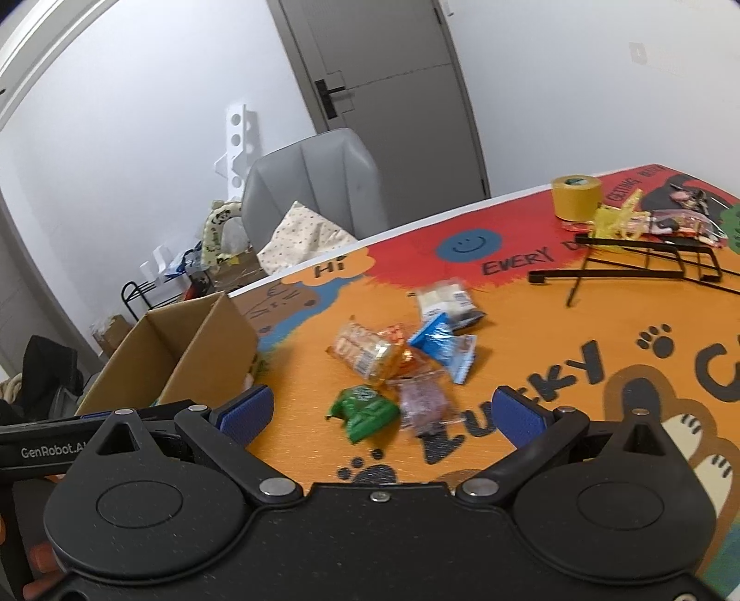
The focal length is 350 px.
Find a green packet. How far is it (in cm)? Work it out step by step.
Position in the image: (363, 409)
Edges: (342, 390), (379, 430)
Apparent size = sqrt((379 - 342)^2 + (430 - 390)^2) = 54 px
True size: about 4.4 cm
Depth = focal length * true size / apparent size = 350 * 4.4 / 54 = 28.5 cm
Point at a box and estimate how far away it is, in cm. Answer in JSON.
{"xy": [204, 352], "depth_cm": 29.6}
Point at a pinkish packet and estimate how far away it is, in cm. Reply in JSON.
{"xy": [423, 402], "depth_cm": 25.8}
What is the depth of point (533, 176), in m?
1.333
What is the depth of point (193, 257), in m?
1.752
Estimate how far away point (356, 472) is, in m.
0.250
